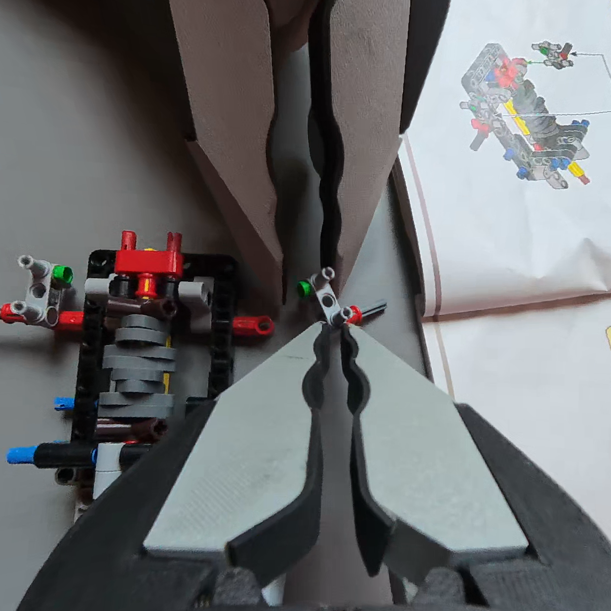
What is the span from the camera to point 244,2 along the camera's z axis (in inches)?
4.65

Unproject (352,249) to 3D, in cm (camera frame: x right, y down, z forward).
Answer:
(1.9, -1.9, 15.1)

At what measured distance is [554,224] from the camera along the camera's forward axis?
166 millimetres

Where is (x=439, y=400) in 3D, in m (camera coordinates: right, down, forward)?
(0.033, 0.024, 0.091)

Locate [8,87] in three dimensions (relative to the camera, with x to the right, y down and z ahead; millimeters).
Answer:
(-129, -92, 206)

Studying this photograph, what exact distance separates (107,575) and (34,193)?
17.8 centimetres

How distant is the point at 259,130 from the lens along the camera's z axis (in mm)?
130

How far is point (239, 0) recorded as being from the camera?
0.118 meters

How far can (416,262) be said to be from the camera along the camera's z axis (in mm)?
164

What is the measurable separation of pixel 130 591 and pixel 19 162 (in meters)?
0.196

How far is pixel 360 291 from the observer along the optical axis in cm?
17.2

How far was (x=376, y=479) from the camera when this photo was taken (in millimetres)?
71

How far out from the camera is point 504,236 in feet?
0.535

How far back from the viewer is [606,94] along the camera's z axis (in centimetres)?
19.5
